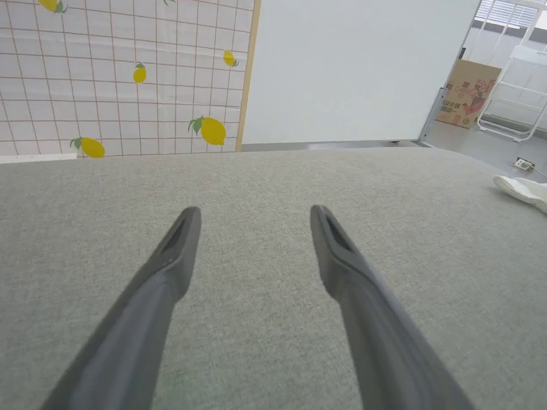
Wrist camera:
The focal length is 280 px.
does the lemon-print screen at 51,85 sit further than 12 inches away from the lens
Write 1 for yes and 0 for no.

1

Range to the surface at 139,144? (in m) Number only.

0.754

